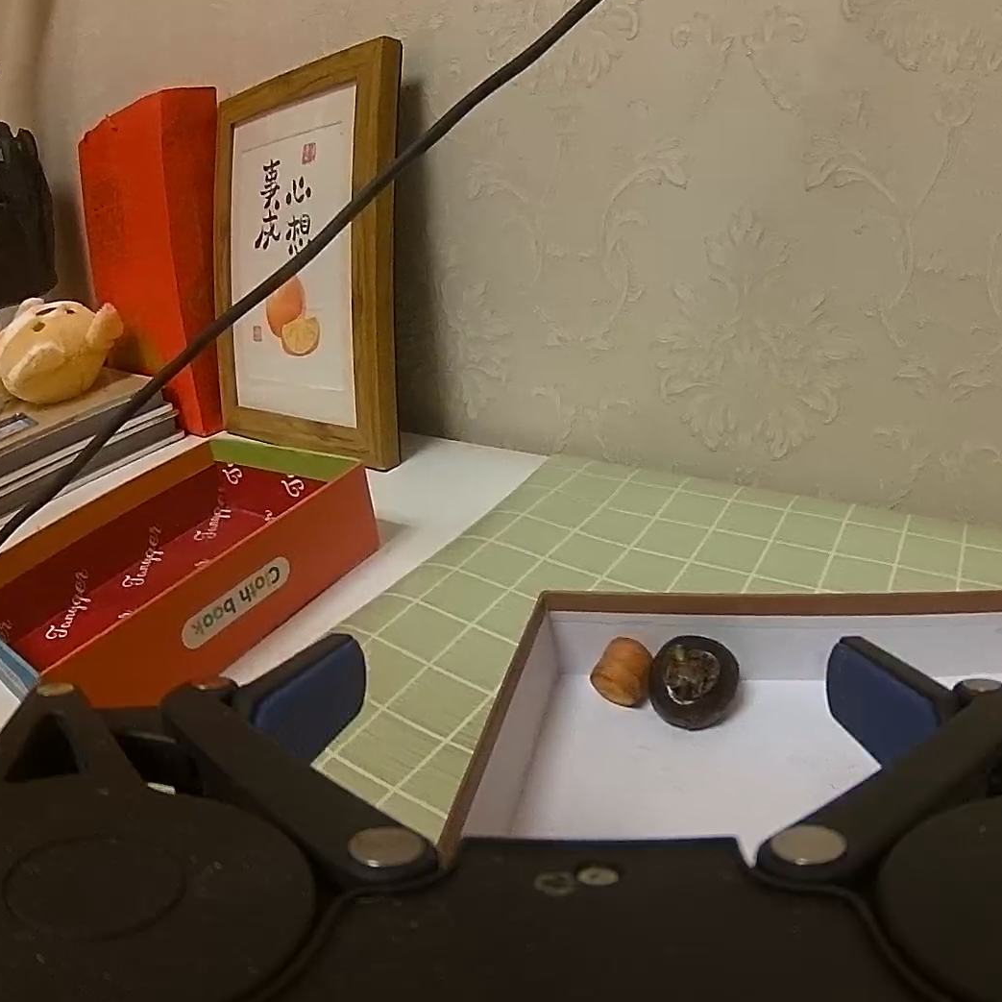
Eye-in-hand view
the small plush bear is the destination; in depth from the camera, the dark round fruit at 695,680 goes farther
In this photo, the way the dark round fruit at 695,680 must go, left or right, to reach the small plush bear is left.
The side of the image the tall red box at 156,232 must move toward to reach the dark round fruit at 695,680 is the right.
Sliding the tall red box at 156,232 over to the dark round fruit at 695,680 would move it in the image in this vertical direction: down.
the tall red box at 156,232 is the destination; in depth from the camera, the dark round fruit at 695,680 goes farther
